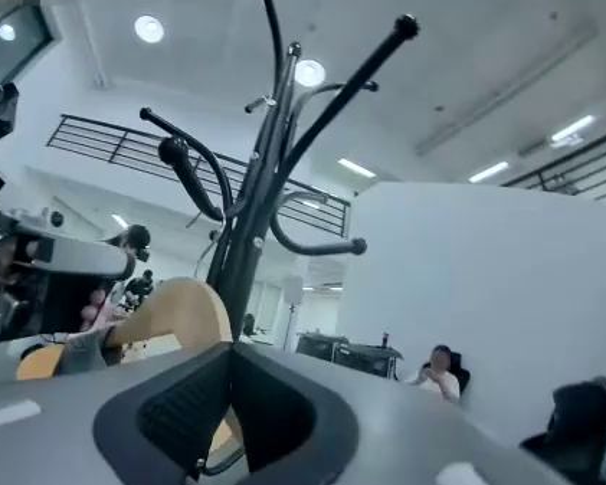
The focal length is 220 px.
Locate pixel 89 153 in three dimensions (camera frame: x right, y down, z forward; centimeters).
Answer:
(-388.5, -174.9, 261.9)

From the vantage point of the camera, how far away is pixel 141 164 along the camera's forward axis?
3.118m

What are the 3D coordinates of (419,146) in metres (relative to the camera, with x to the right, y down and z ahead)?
(2.954, -2.293, 5.071)

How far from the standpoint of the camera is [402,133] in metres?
4.819

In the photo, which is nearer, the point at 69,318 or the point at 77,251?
the point at 77,251

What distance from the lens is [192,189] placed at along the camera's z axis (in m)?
0.149

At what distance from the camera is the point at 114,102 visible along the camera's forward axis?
2972 millimetres

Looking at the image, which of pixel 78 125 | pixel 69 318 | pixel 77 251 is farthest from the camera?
pixel 78 125

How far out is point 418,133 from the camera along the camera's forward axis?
4.752 metres

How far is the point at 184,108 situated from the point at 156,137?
102.1cm

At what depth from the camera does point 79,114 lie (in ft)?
8.354

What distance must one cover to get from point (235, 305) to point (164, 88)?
18.375ft

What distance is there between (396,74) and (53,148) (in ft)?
22.486

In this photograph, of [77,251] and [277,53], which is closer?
[77,251]

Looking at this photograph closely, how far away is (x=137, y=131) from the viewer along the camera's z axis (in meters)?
3.114

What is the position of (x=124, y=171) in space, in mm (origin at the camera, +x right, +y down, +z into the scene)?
(-3137, -1314, 2921)

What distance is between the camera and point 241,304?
0.210 meters

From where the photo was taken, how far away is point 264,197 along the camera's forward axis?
230mm

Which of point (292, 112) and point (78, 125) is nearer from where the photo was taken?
point (292, 112)

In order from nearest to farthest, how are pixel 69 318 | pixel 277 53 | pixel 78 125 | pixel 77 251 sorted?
1. pixel 77 251
2. pixel 69 318
3. pixel 277 53
4. pixel 78 125

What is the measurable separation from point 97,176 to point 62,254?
4.422m

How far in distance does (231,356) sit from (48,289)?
178mm

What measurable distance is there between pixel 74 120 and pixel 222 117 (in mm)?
3312
